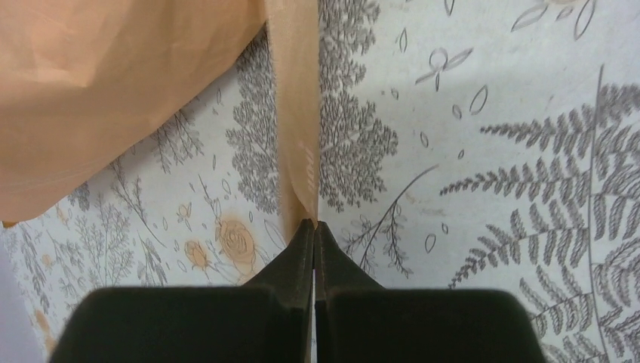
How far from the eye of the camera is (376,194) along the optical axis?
5.60 inches

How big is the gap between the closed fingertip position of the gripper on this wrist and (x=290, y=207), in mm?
18

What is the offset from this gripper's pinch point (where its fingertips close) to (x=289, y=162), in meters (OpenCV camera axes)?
(-0.012, -0.029, -0.004)

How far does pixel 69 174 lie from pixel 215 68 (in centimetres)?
9.2

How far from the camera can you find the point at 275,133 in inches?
6.17

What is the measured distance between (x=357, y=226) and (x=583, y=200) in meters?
0.084

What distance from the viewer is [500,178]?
118 mm

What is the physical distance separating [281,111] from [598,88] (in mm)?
114

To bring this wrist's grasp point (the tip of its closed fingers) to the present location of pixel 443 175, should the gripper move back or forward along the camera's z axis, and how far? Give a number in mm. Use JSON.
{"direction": "back", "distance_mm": 22}

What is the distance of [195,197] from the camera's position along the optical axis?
196mm

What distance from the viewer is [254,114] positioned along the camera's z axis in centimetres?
16.0

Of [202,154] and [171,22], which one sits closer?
[171,22]

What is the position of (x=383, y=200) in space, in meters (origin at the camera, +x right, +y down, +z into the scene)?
(0.027, 0.006, 0.141)

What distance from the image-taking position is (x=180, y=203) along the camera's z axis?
0.670 ft

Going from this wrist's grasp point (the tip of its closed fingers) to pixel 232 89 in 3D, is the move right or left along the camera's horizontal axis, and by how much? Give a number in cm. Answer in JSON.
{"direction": "left", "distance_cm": 4.3}

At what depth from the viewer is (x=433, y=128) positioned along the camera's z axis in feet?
0.408

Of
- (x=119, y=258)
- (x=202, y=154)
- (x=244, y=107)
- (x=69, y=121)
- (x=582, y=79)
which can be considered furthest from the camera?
(x=119, y=258)

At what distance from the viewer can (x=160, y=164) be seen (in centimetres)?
20.3

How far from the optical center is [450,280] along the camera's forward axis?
0.137 m

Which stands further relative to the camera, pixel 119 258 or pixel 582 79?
pixel 119 258

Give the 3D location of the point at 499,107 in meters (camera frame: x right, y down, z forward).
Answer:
(0.062, -0.027, 0.113)

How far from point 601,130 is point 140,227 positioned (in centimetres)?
25.8

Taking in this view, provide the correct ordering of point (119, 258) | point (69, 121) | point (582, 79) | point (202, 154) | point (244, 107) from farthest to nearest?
point (119, 258)
point (202, 154)
point (244, 107)
point (69, 121)
point (582, 79)

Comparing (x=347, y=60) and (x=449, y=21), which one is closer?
(x=449, y=21)

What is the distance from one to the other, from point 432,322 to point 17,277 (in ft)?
1.633

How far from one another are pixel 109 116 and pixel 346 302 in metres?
0.143

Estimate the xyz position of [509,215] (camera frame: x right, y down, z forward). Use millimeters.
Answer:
(70, 11, 120)
